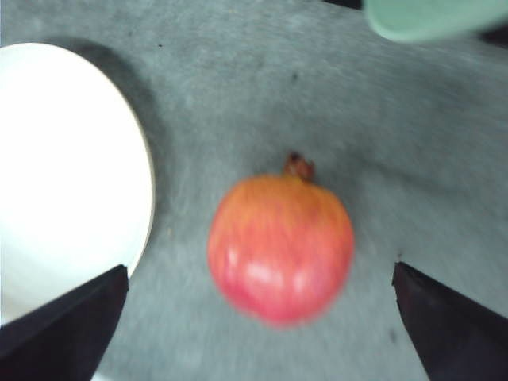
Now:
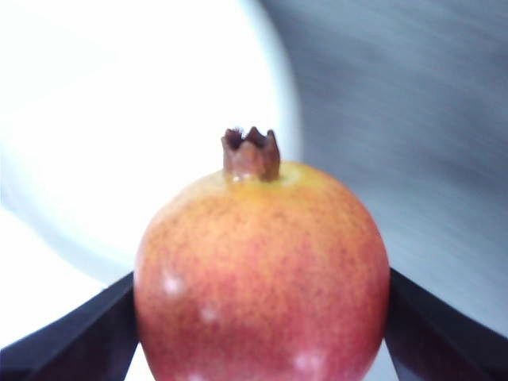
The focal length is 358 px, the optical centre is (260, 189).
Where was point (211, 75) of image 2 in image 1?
[88, 138]
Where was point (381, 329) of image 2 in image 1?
on the gripper
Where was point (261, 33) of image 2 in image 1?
[113, 100]
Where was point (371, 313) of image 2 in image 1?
on the gripper
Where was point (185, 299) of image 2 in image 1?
moved
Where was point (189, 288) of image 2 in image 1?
moved
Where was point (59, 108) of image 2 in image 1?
out of view
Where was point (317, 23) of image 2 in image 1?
[149, 85]
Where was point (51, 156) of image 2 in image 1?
out of view
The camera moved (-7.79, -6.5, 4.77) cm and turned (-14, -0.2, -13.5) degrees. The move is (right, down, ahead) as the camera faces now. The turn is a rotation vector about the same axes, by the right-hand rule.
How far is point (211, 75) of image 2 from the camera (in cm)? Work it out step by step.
In image 1: (88, 138)
Lens distortion: small
Corrected for the turn = (88, 138) rotated by (14, 0.2, 13.5) degrees = (104, 1)
Shift in x = 104 - 211 = -107 px
Pixels from centre = 104 - 260 = -156 px
Depth = (focal length × move right - pixels from centre × move ahead) / shift = (358 × (-7.79) - (-156) × 4.77) / (-107) = (-2788.82 - (-744.12)) / (-107) = -2044.7 / (-107) = 19.1 cm
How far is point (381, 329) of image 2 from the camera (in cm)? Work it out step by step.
In image 1: it moves with the camera, so can't triangulate
Depth by eye ≈ 8.1 cm
